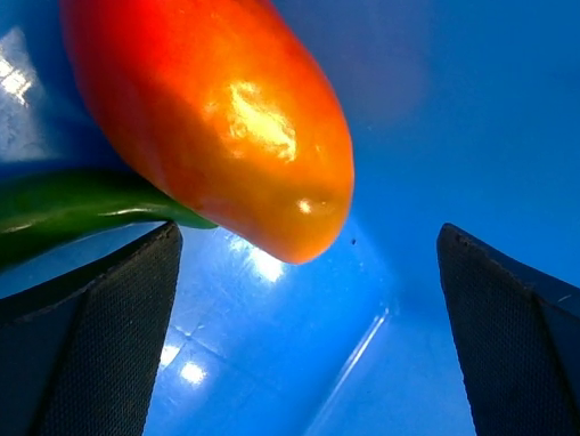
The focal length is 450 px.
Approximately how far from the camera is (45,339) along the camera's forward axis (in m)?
0.08

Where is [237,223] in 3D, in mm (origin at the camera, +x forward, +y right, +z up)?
(145, -17, -1)

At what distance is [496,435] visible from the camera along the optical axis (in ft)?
0.33

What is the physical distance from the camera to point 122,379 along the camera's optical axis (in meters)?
0.11

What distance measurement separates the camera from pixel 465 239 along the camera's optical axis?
12.7cm

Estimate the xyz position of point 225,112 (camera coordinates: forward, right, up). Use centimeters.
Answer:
(12.0, -1.8, 2.9)

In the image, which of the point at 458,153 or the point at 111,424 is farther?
the point at 458,153

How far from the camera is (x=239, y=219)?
14.4 cm

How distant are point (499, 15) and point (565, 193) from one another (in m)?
0.07

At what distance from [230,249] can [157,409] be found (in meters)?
0.08

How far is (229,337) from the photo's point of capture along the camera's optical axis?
0.713ft

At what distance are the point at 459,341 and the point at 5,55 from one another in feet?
0.52

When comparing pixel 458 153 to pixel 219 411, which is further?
pixel 219 411

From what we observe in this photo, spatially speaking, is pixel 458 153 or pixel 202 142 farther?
pixel 458 153

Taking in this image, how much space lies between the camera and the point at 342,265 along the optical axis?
261 millimetres

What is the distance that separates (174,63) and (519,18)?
0.09m

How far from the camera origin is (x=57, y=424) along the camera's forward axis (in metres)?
0.08

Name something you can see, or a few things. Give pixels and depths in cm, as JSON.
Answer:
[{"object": "green pepper", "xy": [7, 231], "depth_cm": 12.5}]
